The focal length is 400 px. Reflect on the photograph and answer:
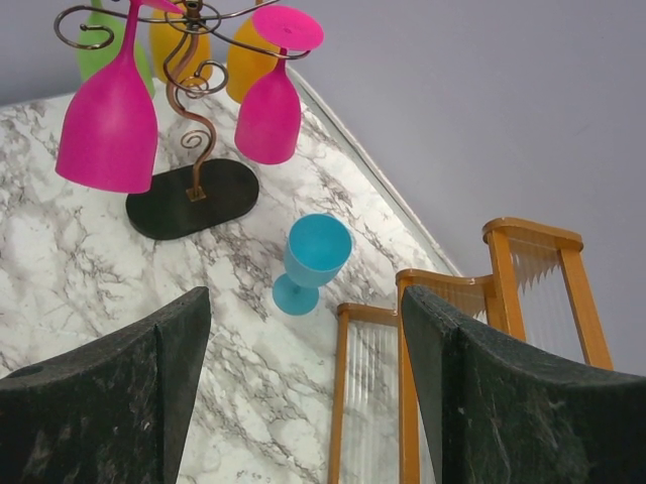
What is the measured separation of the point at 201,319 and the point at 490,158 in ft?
1.910

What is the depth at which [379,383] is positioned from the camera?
0.593m

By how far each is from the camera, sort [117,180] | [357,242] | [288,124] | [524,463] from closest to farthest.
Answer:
[524,463]
[117,180]
[288,124]
[357,242]

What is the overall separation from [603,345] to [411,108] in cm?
48.3

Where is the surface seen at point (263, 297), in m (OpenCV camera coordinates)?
(-0.094, 0.084, 0.616)

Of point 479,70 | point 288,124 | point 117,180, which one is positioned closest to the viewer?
point 117,180

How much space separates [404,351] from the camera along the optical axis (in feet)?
1.492

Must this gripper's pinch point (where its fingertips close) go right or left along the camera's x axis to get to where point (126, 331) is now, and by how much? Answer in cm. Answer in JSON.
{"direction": "left", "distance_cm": 4.3}

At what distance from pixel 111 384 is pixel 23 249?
0.624 meters

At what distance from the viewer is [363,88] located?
76.9 centimetres

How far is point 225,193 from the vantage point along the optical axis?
0.676 m

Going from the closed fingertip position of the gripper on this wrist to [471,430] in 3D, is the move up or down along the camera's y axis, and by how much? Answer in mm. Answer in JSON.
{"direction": "down", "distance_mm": 22}

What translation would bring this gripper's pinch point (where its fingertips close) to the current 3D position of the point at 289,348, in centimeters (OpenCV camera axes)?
(-4.6, 13.6, 43.7)

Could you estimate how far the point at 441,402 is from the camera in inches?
4.12

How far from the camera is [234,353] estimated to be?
564 mm

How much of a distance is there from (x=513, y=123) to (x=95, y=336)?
0.648 meters

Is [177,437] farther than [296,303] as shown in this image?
No

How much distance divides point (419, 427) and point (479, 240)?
0.357m

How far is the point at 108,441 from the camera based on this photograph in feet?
0.249

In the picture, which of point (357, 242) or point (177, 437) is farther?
point (357, 242)

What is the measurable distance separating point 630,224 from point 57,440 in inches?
23.74

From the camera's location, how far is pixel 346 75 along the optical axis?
2.604ft

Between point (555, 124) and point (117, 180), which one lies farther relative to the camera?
point (555, 124)

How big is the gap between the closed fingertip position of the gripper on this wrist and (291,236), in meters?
0.353

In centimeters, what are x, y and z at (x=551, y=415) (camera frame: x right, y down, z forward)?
(3.2, 2.5, 5.6)

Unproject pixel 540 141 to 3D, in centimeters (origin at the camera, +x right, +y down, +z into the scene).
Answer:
(29.4, -14.0, 53.8)

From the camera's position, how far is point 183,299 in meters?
0.128
